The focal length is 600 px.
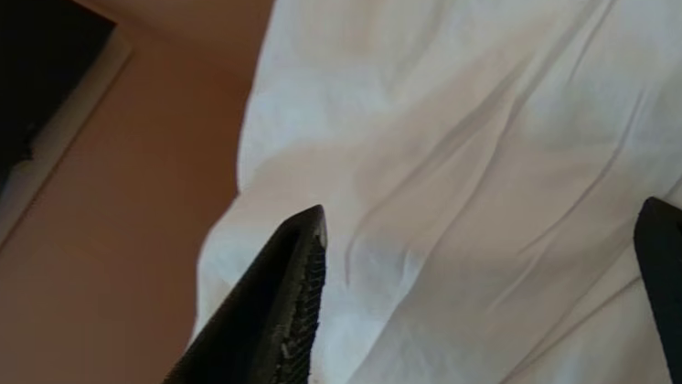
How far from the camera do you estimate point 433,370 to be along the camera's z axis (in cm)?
15.0

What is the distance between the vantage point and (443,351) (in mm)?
148

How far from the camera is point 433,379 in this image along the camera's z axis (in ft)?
0.491

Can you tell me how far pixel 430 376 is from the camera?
0.495ft
